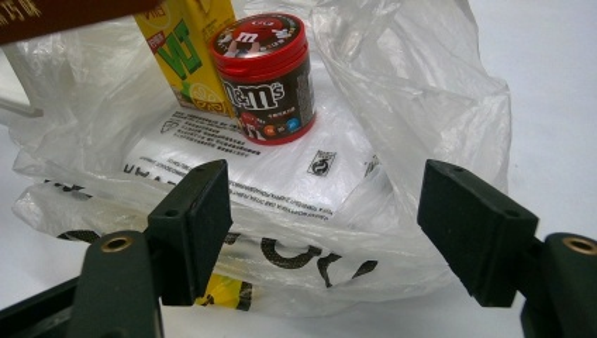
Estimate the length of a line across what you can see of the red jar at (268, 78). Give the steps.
True size ~ 5.9 cm
Endpoints: (223, 87), (308, 72)
Apparent size = sqrt((308 - 223)**2 + (87 - 72)**2) = 86 px
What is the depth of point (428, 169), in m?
0.095
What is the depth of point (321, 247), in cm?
13.6
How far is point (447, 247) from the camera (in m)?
0.086
